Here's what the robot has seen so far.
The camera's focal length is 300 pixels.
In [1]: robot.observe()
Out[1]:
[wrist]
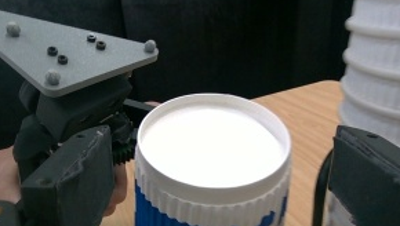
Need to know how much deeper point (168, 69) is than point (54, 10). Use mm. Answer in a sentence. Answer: The distance from the camera to point (168, 69) exceeds that to point (54, 10) by 244 mm.
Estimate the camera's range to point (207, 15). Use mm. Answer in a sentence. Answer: The camera is separated from point (207, 15) by 1272 mm.
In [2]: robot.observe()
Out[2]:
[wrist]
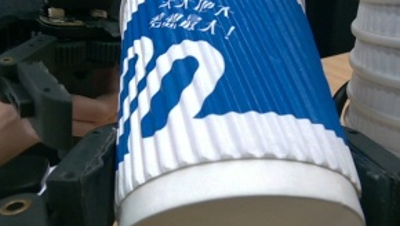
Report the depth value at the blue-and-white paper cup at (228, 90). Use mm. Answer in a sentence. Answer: The blue-and-white paper cup at (228, 90) lies at roughly 67 mm from the camera.
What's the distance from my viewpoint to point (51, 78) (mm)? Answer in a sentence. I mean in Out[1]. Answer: The z-distance from the camera to point (51, 78) is 127 mm.
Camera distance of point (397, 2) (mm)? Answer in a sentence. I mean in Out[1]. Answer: Relative to the camera, point (397, 2) sits at a depth of 111 mm.
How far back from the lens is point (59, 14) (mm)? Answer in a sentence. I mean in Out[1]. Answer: Point (59, 14) is at a depth of 1050 mm.
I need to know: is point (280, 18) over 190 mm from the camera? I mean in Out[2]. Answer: nope
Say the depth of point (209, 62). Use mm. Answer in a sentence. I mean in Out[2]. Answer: Point (209, 62) sits 71 mm from the camera.
